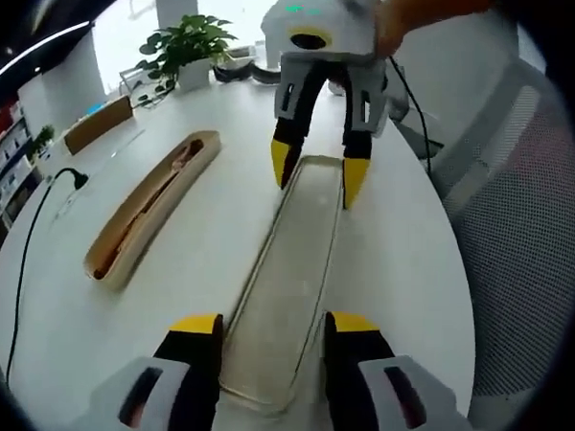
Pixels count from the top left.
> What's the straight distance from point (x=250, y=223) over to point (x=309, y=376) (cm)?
13.0 cm
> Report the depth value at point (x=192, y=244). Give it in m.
0.159 m
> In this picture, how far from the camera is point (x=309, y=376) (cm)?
9.4 cm
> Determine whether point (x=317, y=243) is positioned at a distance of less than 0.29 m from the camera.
yes
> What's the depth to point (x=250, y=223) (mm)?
175 mm
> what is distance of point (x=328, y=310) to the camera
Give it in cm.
12.4 cm
